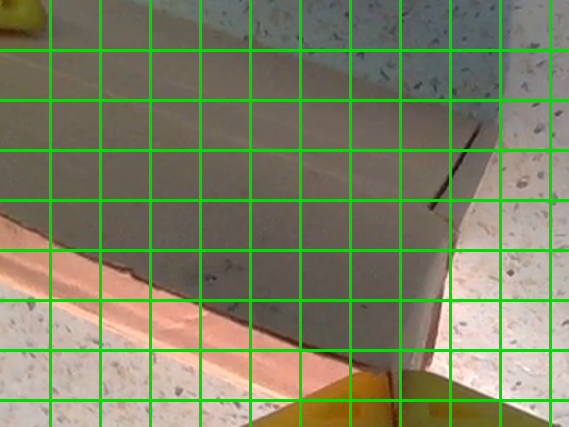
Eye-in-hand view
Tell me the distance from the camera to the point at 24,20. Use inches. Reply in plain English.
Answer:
Its depth is about 5.7 in.
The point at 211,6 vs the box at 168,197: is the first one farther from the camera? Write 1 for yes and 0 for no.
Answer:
1
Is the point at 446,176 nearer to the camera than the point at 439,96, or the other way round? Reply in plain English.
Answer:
The point at 446,176 is closer to the camera.
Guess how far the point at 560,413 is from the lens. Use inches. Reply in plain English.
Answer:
Around 8.4 in.
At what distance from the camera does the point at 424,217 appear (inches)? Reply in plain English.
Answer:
The depth is 4.5 in.
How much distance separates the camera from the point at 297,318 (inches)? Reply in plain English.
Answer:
It's roughly 3.6 in from the lens.
